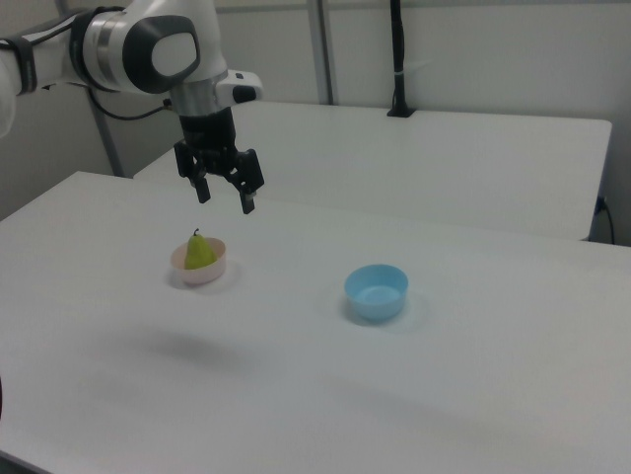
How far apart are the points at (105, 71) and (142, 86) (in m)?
0.050
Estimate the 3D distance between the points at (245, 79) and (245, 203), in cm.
18.6
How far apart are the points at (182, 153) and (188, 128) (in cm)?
8.6
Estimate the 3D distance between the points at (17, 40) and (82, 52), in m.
0.072
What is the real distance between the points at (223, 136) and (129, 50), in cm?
19.8
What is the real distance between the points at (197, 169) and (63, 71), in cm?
24.0
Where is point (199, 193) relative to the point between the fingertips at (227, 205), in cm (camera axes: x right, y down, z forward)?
-4.5, -2.1, 0.4
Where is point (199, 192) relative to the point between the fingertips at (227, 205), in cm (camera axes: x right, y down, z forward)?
-4.5, -2.2, 0.4
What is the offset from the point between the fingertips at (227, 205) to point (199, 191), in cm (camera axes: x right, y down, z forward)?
-4.5, -2.4, 0.3
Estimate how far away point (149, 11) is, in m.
0.720
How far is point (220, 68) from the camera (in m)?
0.819
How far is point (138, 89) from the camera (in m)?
0.729
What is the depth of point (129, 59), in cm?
70.1
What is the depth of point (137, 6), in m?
0.727
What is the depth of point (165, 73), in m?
0.727
